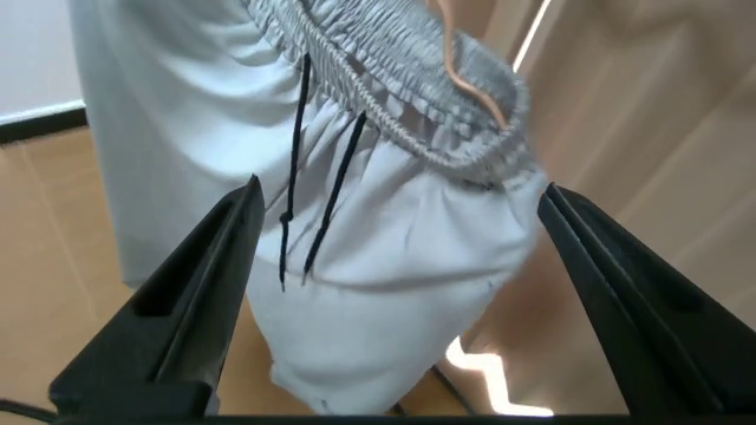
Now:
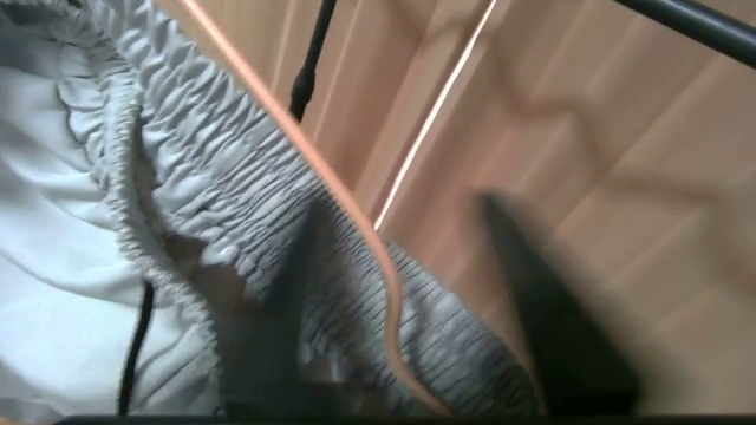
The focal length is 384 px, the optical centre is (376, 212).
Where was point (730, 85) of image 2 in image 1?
out of view
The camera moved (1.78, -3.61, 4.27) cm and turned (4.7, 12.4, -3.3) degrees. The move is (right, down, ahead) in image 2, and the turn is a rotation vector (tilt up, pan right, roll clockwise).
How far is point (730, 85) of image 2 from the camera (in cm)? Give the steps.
Same point in image 1: out of view, so can't triangulate
Estimated depth ~ 38.8 cm
